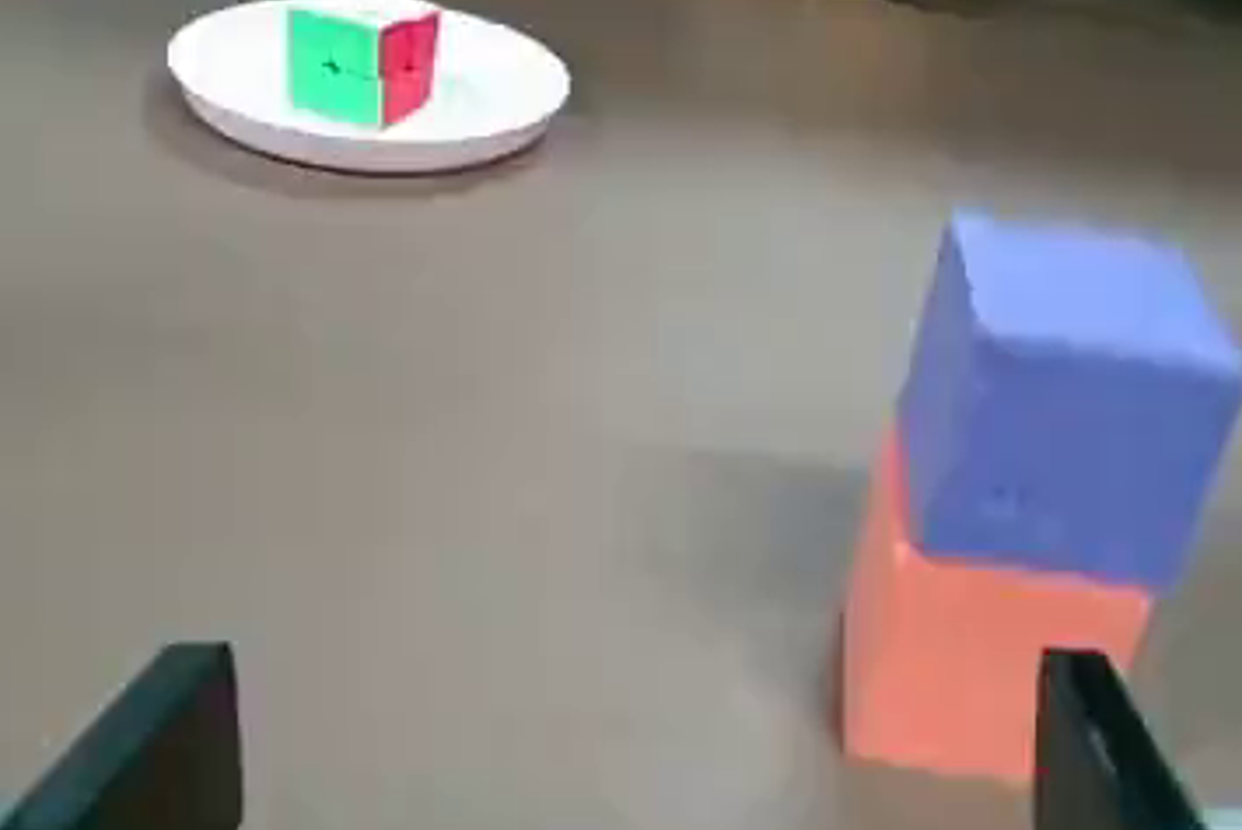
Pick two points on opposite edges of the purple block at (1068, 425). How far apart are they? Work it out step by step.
Actual size ≈ 8.1 cm
Endpoints: (1046, 570), (1098, 234)
Apparent size = √((1098 − 1046)² + (570 − 234)²) = 340 px
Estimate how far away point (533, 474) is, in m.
0.416
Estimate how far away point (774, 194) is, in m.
0.635
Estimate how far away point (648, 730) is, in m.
0.332
